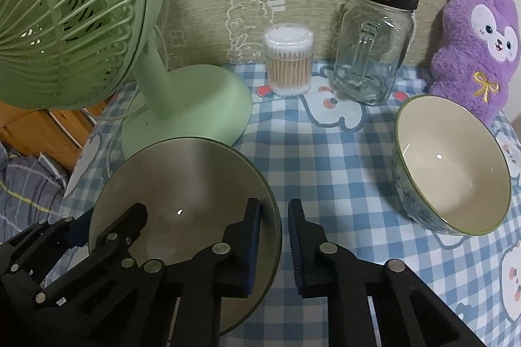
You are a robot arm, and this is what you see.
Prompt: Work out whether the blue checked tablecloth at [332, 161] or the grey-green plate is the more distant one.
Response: The blue checked tablecloth

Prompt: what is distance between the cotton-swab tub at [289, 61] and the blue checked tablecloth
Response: 4.4 inches

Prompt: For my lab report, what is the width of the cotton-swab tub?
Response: 2.1 inches

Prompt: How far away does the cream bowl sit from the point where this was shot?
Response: 6.3 inches

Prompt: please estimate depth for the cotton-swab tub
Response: 8.6 inches

